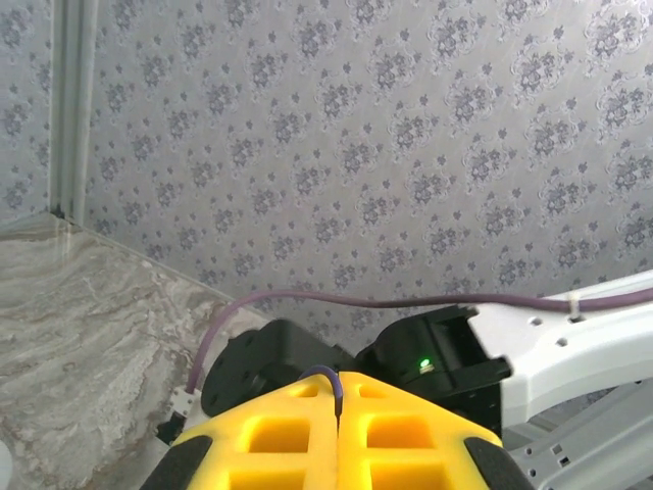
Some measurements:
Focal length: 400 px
Operator: When you look at this picture and think about how far things are from the camera, which would you say is nearer, pixel (279, 348) or pixel (411, 131)?
Robot: Pixel (279, 348).
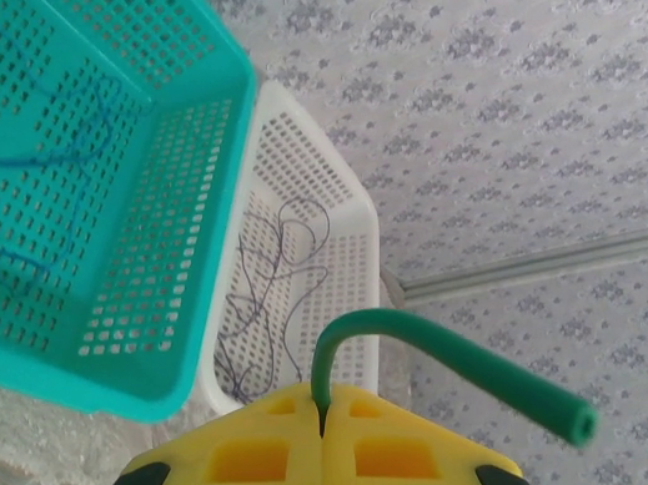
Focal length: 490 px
Operator: When you look at this picture and think about how far things are from the camera, which would you say is nearer, pixel (348, 343) or pixel (483, 274)?
Robot: Pixel (348, 343).
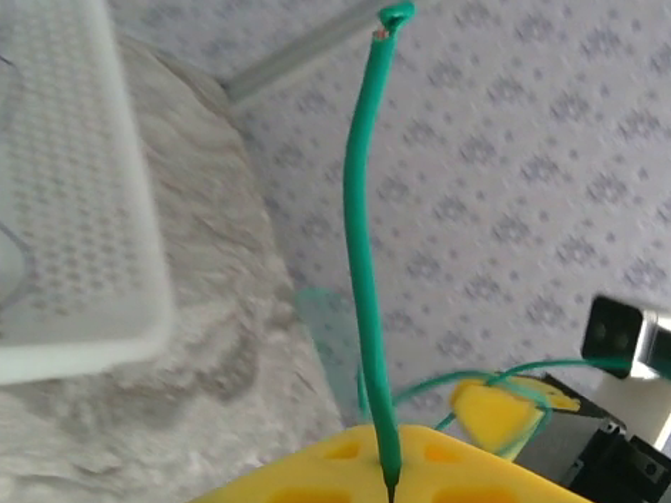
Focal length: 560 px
Operator: When you look at this picture and think about how far things are from the camera, which would you say is nearer, pixel (281, 381) or pixel (422, 134)?
Robot: Pixel (281, 381).
